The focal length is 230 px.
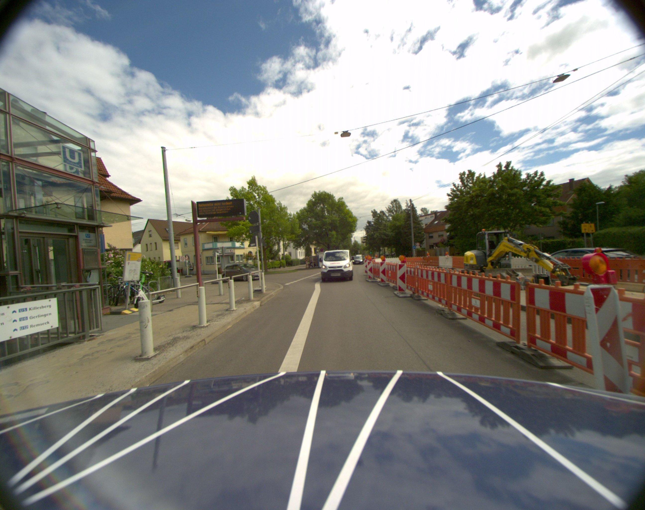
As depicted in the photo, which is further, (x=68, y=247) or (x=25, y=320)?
(x=68, y=247)

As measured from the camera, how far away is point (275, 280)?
61.3 ft

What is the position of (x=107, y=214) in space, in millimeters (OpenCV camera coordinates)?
(-16972, -3396, 17760)

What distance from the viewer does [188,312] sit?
274 inches

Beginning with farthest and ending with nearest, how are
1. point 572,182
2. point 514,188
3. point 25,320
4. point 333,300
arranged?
point 572,182, point 514,188, point 333,300, point 25,320

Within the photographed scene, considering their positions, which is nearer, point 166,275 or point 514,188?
point 166,275

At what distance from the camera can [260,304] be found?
25.1 ft

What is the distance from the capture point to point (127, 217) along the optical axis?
18845mm

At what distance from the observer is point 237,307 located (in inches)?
287

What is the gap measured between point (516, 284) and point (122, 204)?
26334mm

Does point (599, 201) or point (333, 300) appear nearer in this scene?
point (333, 300)

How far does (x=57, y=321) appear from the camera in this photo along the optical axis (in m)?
3.85

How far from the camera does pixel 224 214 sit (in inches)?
301

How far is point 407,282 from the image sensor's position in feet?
27.7

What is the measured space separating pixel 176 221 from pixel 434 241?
57.5 meters

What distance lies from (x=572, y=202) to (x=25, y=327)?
43905 mm

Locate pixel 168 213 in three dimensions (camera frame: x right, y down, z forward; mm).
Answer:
(-9099, -2577, 13270)

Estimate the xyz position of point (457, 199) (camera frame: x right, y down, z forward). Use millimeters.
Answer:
(16175, -6956, 27419)

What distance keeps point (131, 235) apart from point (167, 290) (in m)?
9.67

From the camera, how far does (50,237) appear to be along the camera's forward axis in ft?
17.5

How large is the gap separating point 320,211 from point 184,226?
3523cm

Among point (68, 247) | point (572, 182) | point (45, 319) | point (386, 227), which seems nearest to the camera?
point (45, 319)

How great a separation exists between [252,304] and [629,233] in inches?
871
